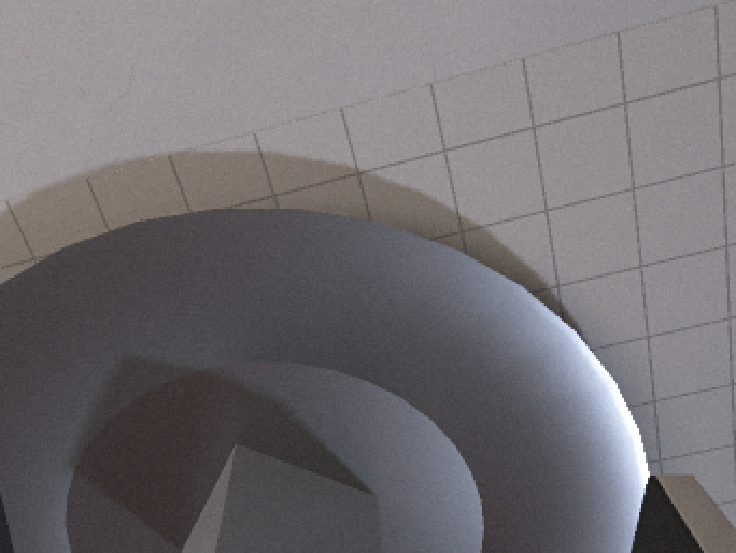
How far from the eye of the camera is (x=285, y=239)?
20.9cm

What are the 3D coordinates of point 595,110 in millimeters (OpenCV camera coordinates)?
(62, -45, 212)

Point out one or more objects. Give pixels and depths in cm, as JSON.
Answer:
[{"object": "plate", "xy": [313, 384], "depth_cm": 24.0}]

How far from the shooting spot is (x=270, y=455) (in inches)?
9.86

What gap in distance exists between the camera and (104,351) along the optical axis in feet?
0.738

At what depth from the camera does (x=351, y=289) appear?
0.218m

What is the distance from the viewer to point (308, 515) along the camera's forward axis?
23.4cm

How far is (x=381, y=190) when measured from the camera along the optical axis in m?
0.219

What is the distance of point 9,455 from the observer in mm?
239

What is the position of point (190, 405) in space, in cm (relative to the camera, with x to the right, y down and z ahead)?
(-5.8, 4.2, 24.1)

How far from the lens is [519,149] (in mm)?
216

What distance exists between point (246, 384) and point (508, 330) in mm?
84
